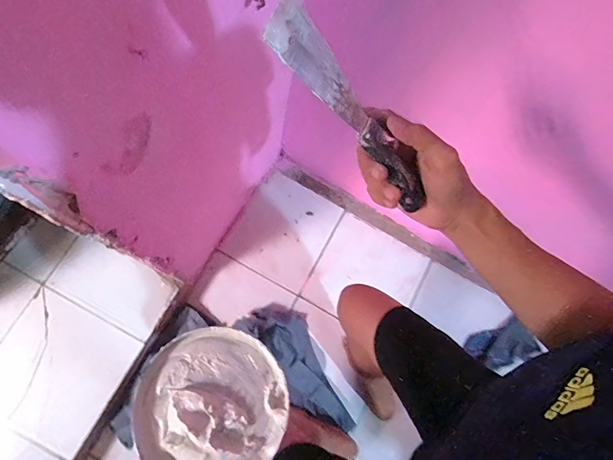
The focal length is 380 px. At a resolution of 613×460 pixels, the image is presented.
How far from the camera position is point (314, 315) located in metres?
1.097

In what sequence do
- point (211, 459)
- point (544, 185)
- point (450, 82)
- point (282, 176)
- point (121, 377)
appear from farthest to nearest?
point (282, 176) → point (121, 377) → point (544, 185) → point (450, 82) → point (211, 459)

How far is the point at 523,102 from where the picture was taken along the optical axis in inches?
23.31

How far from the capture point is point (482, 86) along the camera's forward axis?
0.626m

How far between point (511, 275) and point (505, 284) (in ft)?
0.039

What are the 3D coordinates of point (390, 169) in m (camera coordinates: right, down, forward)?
(0.069, -0.050, 0.317)

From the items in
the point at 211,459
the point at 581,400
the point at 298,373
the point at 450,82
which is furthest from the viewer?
the point at 298,373

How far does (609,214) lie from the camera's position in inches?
28.01

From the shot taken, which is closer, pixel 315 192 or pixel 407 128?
pixel 407 128

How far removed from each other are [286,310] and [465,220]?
79.1 centimetres

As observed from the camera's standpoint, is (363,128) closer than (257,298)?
Yes

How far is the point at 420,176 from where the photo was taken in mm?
343

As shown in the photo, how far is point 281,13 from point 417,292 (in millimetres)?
1028

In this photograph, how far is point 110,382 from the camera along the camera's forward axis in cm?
91.7

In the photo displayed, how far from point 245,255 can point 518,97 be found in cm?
76.2

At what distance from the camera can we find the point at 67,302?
92.3 cm

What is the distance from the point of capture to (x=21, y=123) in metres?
0.255

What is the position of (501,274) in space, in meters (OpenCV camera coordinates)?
(0.192, 0.044, 0.386)

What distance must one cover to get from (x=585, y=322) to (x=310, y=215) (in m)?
0.840

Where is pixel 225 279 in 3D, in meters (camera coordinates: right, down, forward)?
(-0.233, 0.144, 1.084)

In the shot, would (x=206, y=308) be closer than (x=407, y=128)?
No

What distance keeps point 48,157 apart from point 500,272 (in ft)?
1.379

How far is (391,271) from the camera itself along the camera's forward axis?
1153 mm
